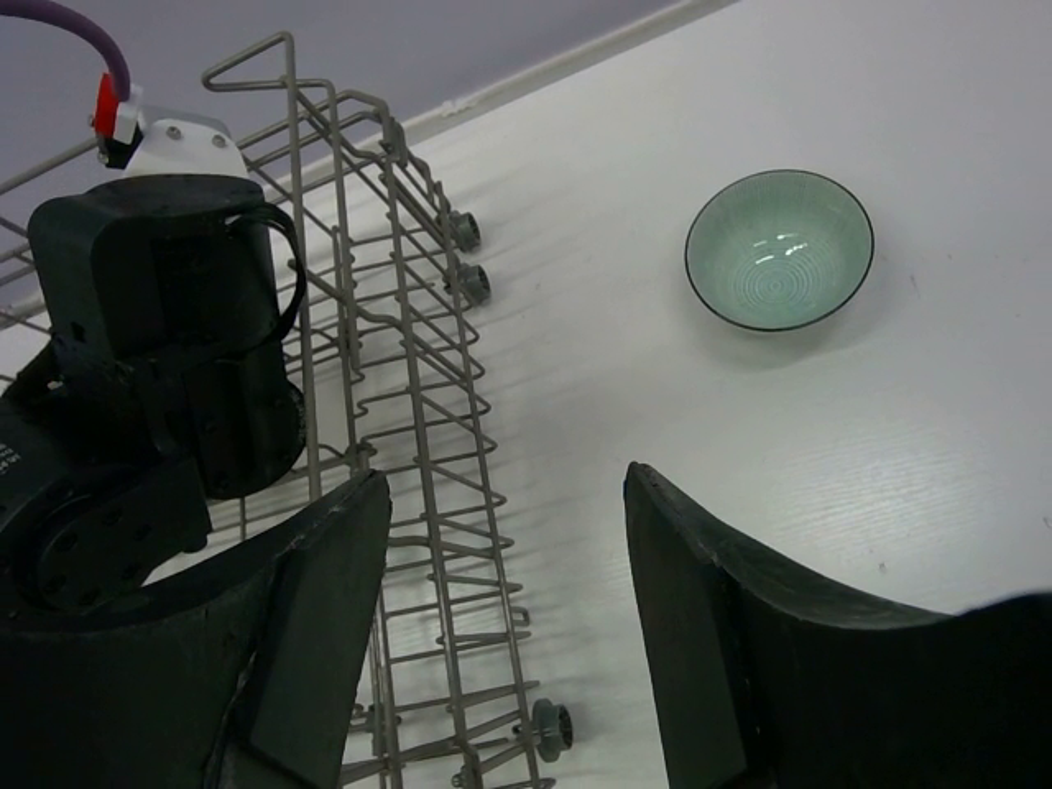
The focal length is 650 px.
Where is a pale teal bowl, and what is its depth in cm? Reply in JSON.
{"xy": [778, 250], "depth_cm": 44.1}
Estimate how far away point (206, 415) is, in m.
0.237
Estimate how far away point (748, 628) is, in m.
0.069
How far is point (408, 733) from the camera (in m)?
0.435
